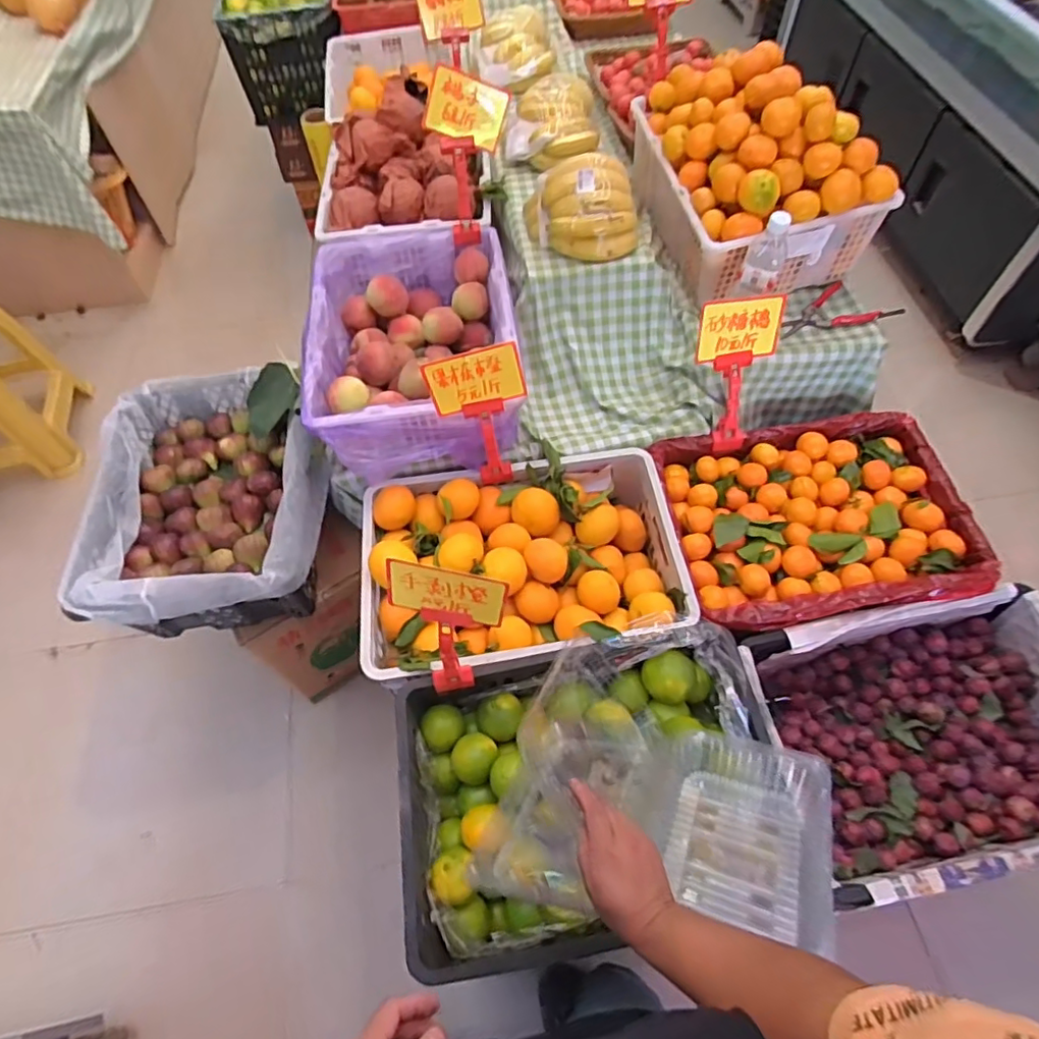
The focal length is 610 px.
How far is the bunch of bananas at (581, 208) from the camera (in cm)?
106.7
